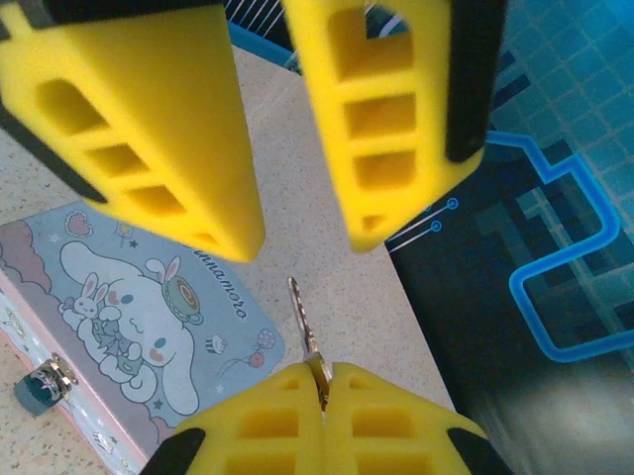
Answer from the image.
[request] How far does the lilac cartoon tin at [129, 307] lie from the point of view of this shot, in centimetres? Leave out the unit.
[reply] 24.3
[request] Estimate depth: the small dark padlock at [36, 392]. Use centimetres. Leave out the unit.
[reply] 23.0
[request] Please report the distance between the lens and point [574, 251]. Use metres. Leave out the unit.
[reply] 0.497
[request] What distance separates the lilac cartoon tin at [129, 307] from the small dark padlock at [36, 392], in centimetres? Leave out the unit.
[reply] 7.1
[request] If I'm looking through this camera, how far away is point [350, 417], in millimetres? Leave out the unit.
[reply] 68
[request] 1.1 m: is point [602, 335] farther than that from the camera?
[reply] no
